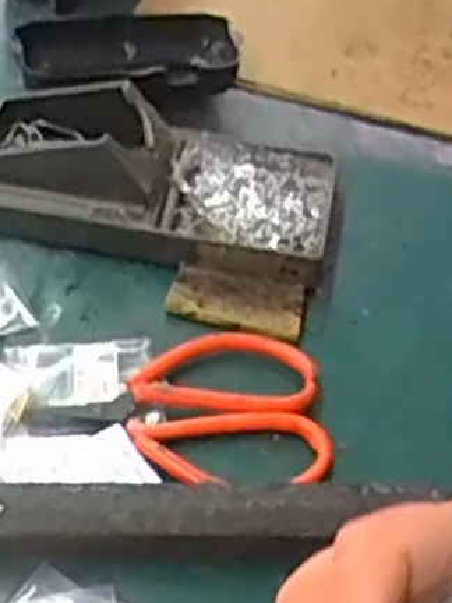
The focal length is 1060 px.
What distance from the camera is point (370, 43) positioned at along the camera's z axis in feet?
1.971

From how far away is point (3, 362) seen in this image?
1.361ft

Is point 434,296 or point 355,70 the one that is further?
point 355,70

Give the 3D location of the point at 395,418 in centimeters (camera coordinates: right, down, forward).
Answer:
(6.7, 4.7, 42.9)

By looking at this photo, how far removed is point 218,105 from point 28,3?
0.132 m

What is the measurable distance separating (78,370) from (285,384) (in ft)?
0.274

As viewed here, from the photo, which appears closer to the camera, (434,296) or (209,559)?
(209,559)

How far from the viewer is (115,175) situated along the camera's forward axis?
464 millimetres

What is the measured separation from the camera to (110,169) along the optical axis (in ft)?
1.516

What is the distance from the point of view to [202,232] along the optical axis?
18.78 inches

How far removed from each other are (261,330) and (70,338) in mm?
80

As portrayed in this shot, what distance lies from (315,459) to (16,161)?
186mm

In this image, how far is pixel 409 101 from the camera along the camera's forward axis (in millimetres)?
580

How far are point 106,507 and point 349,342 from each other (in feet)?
0.470

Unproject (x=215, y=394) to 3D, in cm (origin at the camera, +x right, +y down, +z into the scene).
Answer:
(-0.4, 3.6, 40.9)

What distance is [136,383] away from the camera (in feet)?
1.347

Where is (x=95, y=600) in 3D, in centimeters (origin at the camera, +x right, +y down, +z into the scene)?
(-4.3, 10.0, 34.5)

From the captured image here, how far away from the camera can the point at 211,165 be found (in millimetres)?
515

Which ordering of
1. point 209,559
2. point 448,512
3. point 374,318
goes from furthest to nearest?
point 374,318
point 209,559
point 448,512

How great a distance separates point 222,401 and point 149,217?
4.01 inches

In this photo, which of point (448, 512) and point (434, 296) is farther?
point (434, 296)

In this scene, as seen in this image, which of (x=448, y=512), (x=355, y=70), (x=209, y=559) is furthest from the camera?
(x=355, y=70)

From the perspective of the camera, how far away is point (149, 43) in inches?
22.58
